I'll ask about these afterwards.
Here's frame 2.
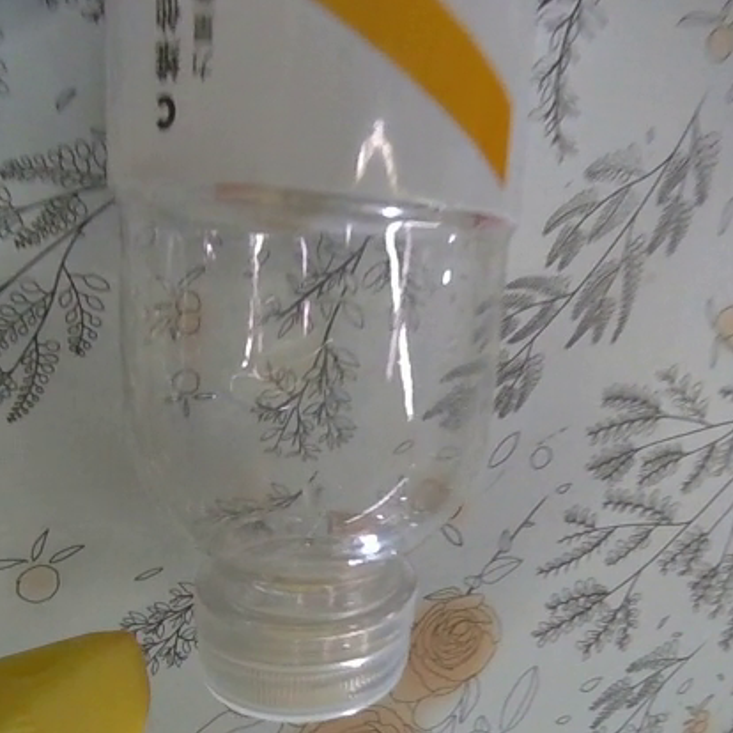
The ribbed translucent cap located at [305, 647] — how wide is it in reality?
2.6 cm.
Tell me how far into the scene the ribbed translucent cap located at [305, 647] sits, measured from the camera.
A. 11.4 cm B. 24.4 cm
A.
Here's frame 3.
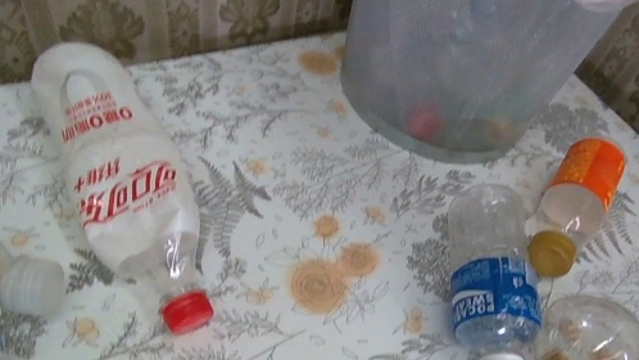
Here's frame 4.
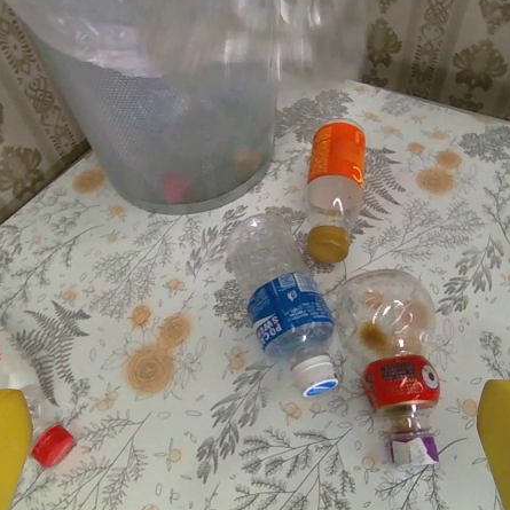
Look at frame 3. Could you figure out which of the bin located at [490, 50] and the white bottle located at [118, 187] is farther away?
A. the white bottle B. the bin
B.
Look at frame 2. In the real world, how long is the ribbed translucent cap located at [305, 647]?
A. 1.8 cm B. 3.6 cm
B.
